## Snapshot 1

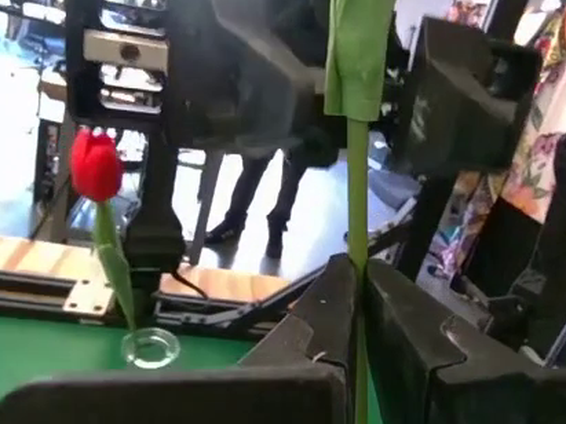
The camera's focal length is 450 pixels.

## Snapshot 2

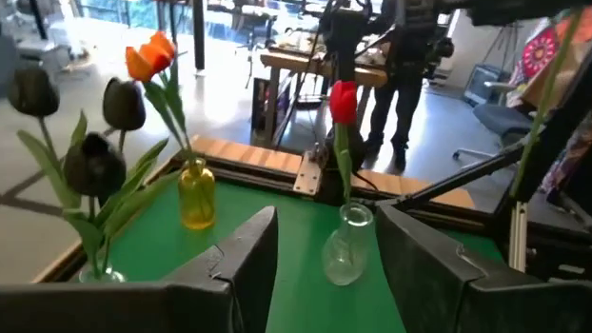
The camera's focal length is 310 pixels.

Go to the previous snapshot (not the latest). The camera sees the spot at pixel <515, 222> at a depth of 249.4 centimetres.
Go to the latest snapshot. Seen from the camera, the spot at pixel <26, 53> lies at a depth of 318.3 centimetres.
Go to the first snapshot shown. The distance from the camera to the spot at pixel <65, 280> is 65.1 centimetres.
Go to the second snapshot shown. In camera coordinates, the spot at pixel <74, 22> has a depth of 441.8 centimetres.
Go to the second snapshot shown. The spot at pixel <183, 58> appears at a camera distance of 416.3 centimetres.
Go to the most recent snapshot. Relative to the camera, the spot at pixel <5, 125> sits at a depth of 229.8 centimetres.
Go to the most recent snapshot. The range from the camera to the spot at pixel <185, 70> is 382.3 centimetres.
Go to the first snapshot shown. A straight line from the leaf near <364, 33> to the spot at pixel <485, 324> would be 80.0 centimetres long.
